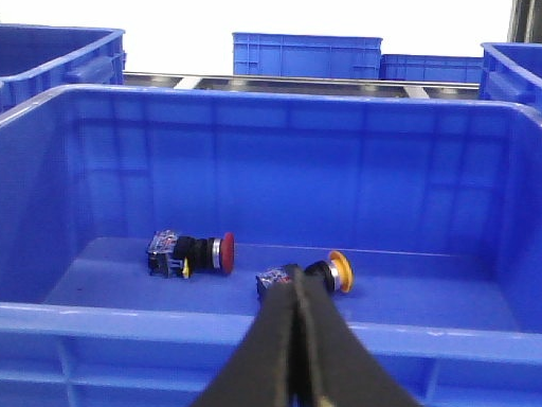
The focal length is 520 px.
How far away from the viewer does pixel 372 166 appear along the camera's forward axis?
1.611 feet

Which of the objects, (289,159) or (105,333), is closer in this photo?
(105,333)

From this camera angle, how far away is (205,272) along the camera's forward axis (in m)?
0.499

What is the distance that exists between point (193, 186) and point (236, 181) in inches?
1.71

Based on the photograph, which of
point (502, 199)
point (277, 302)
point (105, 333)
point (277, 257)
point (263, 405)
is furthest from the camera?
point (277, 257)

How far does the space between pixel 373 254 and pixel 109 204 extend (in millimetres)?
270

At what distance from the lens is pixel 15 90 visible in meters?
0.504

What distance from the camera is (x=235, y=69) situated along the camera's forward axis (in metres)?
1.503

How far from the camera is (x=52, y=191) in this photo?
0.462 metres

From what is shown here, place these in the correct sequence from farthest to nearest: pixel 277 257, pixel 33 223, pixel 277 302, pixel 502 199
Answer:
1. pixel 277 257
2. pixel 502 199
3. pixel 33 223
4. pixel 277 302

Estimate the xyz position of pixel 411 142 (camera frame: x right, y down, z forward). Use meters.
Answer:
(0.130, -0.056, 0.477)

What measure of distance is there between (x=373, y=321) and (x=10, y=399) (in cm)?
29.3

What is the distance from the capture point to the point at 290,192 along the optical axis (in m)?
0.510

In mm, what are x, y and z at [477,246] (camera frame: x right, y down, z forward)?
(205, 42, 516)

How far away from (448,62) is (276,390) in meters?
1.870

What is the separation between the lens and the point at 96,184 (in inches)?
20.49

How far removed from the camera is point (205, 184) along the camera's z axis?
0.513 meters

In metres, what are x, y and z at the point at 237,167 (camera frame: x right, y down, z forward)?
(-0.032, -0.034, 0.502)

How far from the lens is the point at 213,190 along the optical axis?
51.5 cm

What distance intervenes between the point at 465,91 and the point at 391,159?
0.723 m

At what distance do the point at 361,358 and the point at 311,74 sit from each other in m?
1.468

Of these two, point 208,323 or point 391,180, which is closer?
point 208,323

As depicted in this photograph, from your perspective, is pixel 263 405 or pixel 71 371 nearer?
pixel 263 405
